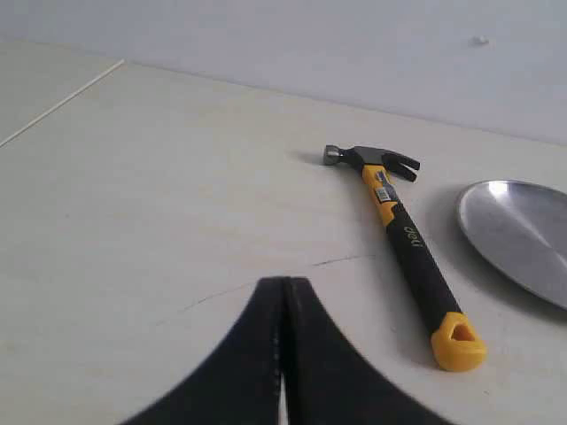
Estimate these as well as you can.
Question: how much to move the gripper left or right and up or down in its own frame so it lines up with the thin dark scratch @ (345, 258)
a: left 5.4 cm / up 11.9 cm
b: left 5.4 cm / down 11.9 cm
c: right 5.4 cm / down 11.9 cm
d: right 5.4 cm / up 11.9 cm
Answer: c

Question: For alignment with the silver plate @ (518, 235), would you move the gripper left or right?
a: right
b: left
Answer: a

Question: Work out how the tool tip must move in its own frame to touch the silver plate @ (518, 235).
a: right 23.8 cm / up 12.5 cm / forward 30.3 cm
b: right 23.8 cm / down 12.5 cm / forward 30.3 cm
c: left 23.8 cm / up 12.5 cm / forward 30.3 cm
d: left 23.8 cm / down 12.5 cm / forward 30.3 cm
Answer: b

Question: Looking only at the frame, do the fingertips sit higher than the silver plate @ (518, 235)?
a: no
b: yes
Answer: a

